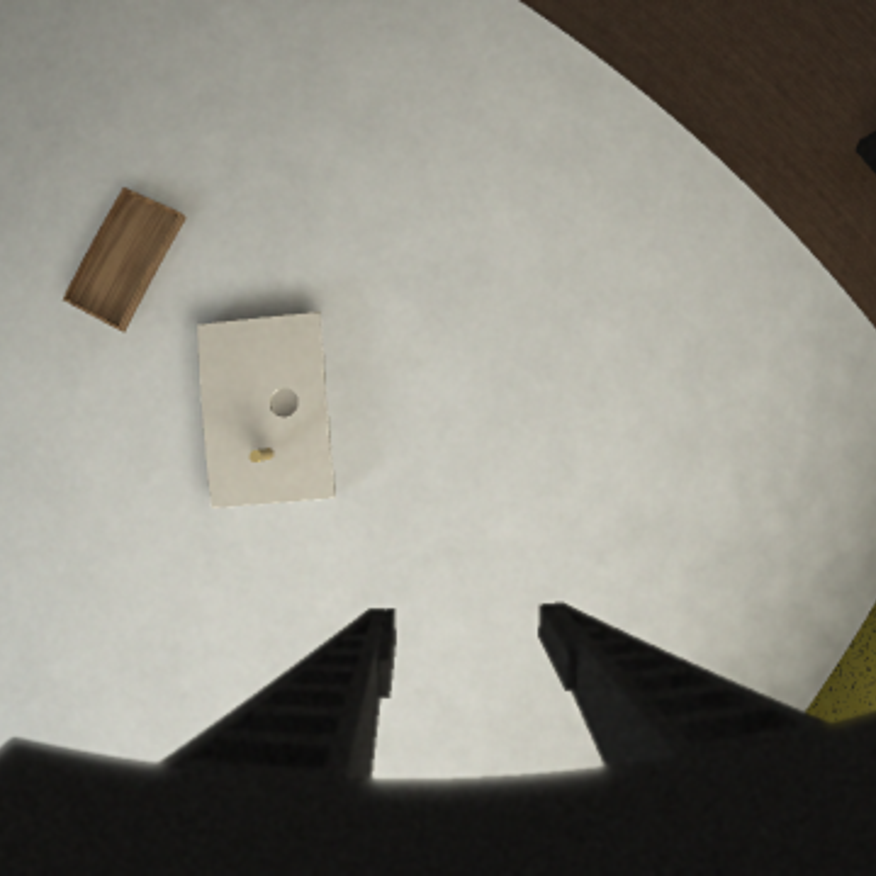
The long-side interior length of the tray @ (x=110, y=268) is 8.9 cm.
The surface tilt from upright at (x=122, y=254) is 90 deg.
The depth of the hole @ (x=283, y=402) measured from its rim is 0.7 cm.
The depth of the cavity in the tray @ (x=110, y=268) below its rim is 0.8 cm.
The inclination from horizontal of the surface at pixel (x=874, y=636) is 89 deg.
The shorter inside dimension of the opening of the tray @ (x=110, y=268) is 5.2 cm.
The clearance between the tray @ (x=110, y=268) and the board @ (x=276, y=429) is 5.5 cm.
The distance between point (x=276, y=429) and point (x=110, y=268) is 17.8 cm.
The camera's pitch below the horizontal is 84 deg.
